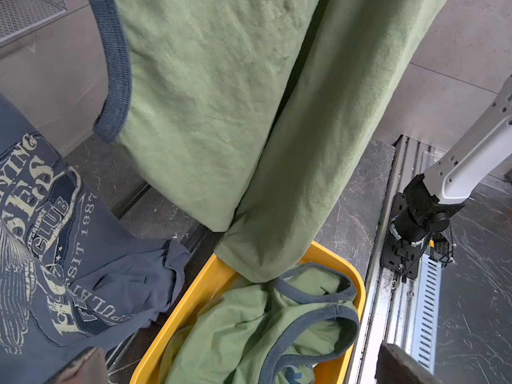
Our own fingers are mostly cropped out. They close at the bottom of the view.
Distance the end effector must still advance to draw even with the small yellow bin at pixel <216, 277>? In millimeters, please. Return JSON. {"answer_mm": 327}
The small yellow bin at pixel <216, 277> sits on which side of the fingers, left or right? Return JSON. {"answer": "left"}
